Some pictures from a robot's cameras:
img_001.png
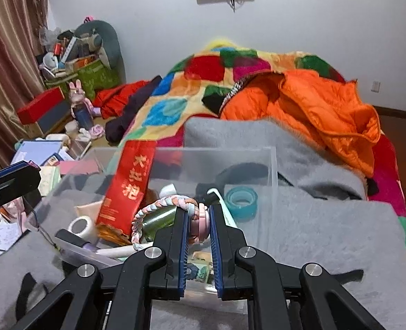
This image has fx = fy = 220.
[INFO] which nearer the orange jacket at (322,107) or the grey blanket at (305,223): The grey blanket.
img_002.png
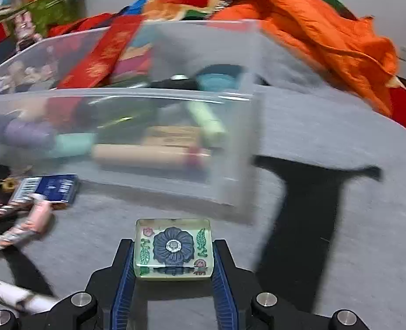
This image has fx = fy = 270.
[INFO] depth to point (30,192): 0.151 m.
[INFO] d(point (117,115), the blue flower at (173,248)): 0.074 m.
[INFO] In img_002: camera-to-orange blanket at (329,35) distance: 0.364 m.
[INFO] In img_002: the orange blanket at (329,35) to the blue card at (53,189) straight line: 0.429 m.
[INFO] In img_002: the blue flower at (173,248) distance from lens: 0.112 m.
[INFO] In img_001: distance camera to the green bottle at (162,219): 0.122 m.
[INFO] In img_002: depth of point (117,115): 0.135 m.
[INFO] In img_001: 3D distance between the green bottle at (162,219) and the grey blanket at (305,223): 0.176 m.
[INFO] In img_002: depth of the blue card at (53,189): 0.165 m.
